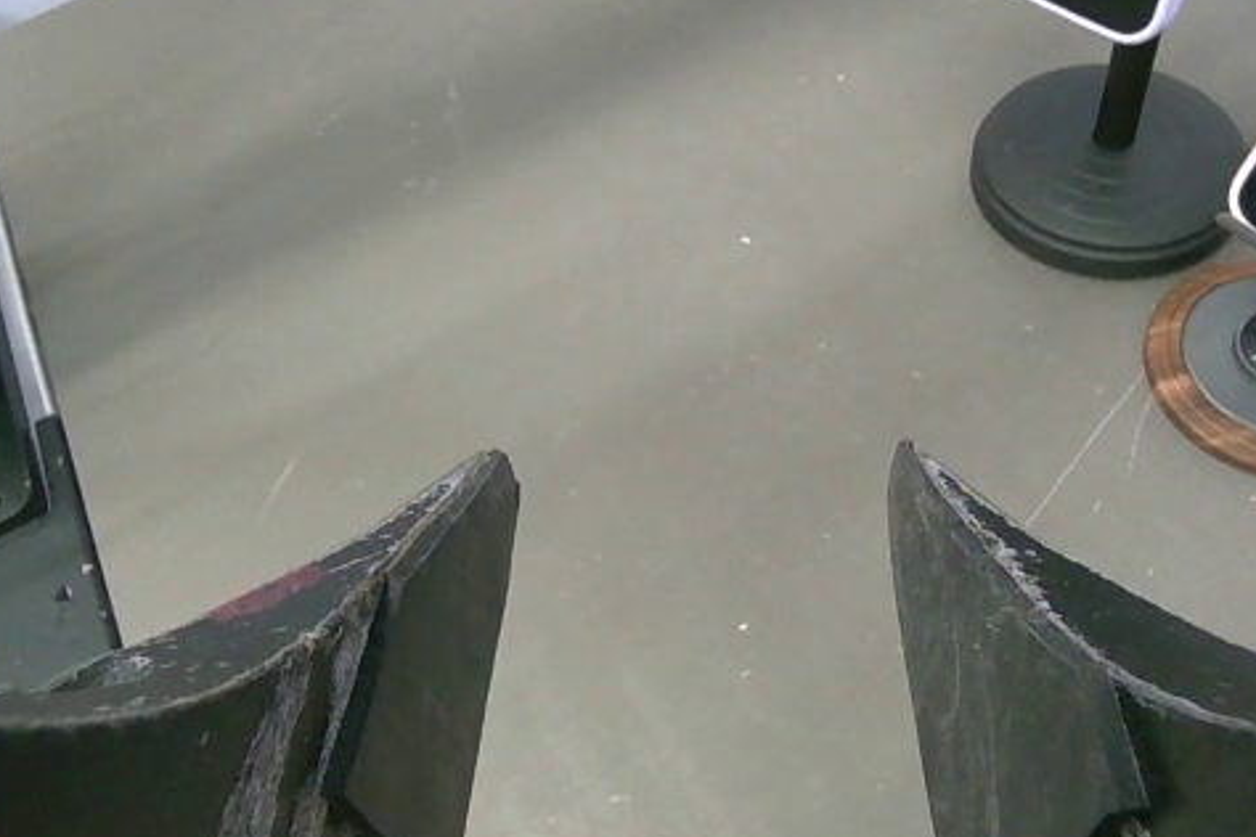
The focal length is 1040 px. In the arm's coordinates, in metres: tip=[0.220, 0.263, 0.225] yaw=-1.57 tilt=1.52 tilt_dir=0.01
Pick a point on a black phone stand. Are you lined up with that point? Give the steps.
Black phone stand: at (1119, 194)
Spot straight below the gripper: (781, 812)
Gap right in the picture: about 0.145 m
Gap up in the picture: about 0.222 m
Picture right, in the arm's axes = (cos(yaw), sin(yaw)) = (cos(-1.57), sin(-1.57)) = (0.001, -1.000)
Picture up, in the arm's axes = (-sin(yaw), cos(yaw)) = (1.000, 0.001)
Move = gap right * picture right + gap up * picture up = 0.145 * (0.001, -1.000) + 0.222 * (1.000, 0.001) = (0.222, -0.145) m
New position = tip + move = (0.220, 0.263) + (0.222, -0.145) = (0.442, 0.118) m
Length of the move = sqrt(0.222^2 + (-0.145)^2) = 0.265 m
Lined up (within 0.02 m)? 0.265 >= 0.02, so no
